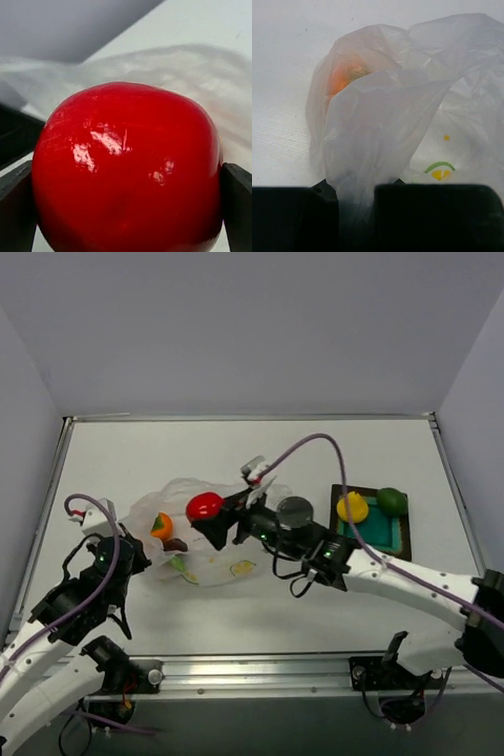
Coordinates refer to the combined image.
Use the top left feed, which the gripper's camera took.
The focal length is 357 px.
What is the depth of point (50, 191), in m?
0.113
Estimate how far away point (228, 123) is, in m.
0.466
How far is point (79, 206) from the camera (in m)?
0.108
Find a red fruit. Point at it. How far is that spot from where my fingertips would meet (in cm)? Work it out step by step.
Where the fingertips would meet: at (130, 169), depth ≈ 14.9 cm
Red fruit: at (125, 175), depth ≈ 10.6 cm
Ahead = object depth − fingertip depth = 10.6 − 14.9 = -4.3 cm
Right of the fingertips ≈ -0.2 cm
Down from the fingertips ≈ -0.4 cm
Distance = √(ahead² + right² + down²) = √((-4.3)² + (-0.2)² + (-0.4)²) = 4.3 cm
